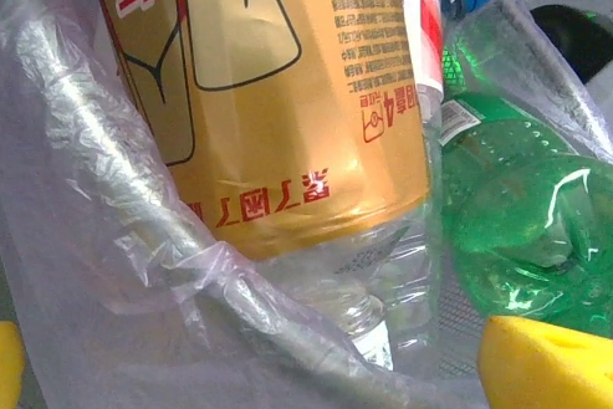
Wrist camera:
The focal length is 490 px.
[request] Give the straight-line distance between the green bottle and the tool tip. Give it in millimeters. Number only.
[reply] 107
